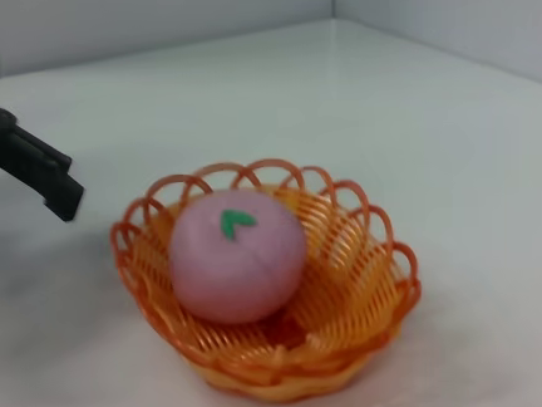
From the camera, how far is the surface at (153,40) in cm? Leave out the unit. 86.1
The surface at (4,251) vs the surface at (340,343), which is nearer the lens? surface at (340,343)
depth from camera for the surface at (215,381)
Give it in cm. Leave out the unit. 31.6
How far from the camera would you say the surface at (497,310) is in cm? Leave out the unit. 36.3
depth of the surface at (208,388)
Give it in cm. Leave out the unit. 32.6
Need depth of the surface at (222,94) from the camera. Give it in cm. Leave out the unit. 69.2
